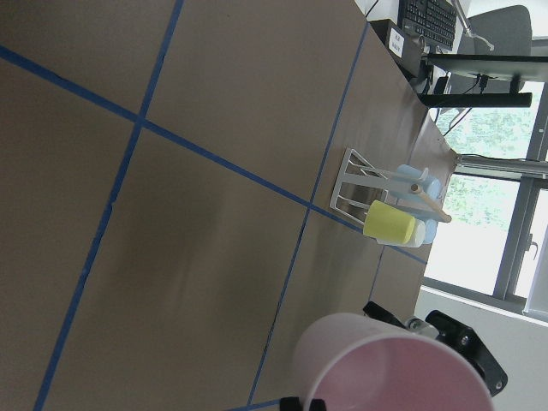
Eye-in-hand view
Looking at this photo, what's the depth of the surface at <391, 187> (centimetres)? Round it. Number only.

76

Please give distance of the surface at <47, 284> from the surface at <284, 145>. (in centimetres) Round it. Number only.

41

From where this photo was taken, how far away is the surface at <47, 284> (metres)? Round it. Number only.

0.42

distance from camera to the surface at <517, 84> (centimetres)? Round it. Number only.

109

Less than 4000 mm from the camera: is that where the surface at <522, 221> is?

yes

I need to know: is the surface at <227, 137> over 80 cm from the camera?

no

